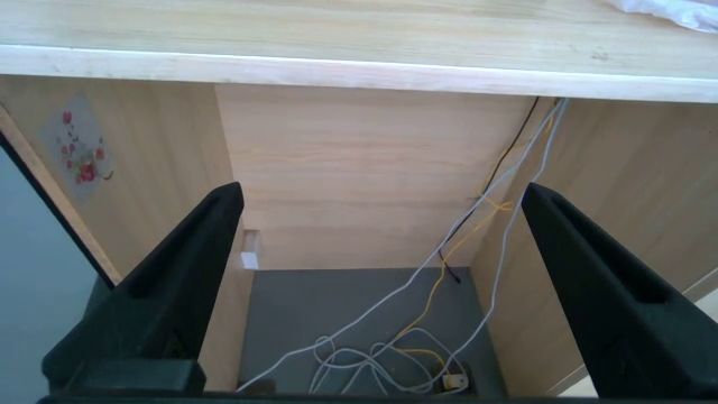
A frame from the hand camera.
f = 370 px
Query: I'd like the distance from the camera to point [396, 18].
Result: ~28.1 centimeters
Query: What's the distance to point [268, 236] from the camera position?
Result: ~103.1 centimeters
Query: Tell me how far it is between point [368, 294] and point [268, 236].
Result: ~34.8 centimeters
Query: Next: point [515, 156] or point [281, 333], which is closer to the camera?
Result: Point [515, 156]
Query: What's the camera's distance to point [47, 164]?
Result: ~36.7 centimeters
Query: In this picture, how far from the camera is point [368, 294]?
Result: ~112.7 centimeters
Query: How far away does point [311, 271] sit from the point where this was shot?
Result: ~115.8 centimeters
